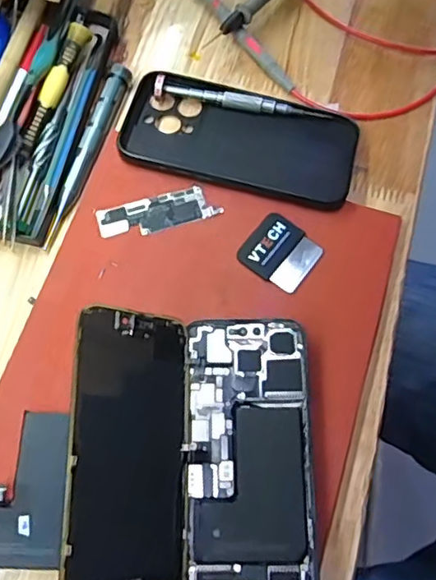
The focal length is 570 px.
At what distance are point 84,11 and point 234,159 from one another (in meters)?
0.151

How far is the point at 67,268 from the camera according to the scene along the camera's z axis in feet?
1.120

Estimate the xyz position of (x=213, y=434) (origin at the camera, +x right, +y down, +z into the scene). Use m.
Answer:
(-0.002, 0.077, 0.304)

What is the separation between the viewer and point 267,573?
0.940ft

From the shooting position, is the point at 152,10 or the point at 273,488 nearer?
the point at 273,488

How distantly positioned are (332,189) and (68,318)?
178 millimetres

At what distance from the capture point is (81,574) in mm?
248

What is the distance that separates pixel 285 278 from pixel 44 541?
19.2cm

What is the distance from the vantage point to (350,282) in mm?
341

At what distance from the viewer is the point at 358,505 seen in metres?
0.311

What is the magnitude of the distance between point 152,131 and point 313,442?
0.217m

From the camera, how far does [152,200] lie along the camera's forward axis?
0.356 m

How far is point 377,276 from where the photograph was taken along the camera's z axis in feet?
1.126

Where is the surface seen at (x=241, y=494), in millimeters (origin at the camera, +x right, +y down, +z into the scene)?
(12, 106, 296)

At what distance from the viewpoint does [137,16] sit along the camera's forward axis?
16.26 inches

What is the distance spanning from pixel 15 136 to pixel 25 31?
8.1cm

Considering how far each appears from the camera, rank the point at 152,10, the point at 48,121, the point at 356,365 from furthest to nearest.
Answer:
the point at 152,10 → the point at 48,121 → the point at 356,365

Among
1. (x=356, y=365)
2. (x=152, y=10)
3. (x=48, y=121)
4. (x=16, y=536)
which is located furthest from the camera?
(x=152, y=10)

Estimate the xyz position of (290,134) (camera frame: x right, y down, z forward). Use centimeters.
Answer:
(4.8, -10.3, 37.4)

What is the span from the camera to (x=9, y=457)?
302mm

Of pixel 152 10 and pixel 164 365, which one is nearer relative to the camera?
pixel 164 365

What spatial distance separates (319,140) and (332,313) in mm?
118
